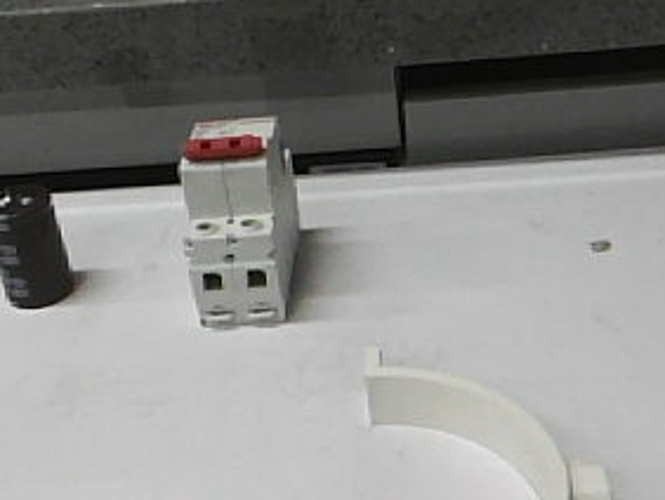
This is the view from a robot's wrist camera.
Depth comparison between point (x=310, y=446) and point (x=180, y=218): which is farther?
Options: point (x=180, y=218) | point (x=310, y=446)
point (x=180, y=218)
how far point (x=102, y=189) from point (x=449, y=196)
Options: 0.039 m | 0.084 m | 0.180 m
0.180 m
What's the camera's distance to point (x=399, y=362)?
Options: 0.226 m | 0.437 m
0.437 m
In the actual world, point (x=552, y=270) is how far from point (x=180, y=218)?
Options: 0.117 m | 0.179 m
0.179 m
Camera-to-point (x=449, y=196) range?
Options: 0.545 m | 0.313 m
0.545 m
